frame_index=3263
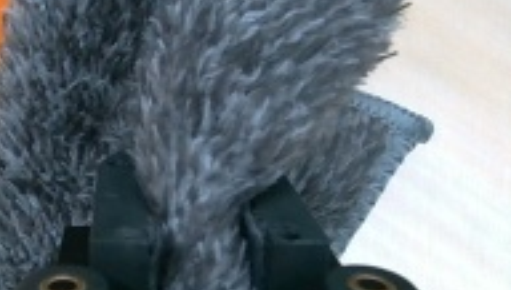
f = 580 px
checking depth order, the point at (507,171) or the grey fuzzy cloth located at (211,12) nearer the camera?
grey fuzzy cloth located at (211,12)
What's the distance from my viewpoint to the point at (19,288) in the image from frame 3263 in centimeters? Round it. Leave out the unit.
7
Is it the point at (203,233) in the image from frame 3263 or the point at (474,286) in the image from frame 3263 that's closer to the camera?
point at (203,233) in the image from frame 3263
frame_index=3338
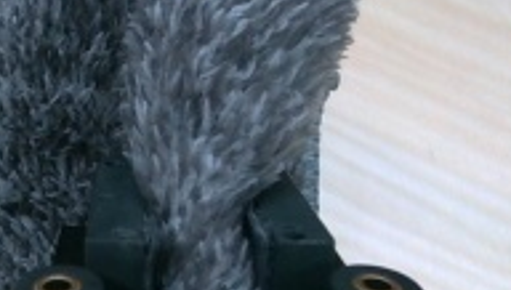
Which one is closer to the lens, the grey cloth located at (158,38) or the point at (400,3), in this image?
grey cloth located at (158,38)
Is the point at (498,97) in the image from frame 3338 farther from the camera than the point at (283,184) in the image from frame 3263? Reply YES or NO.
YES
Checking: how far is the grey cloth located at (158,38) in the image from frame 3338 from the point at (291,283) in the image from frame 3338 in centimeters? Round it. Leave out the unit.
4
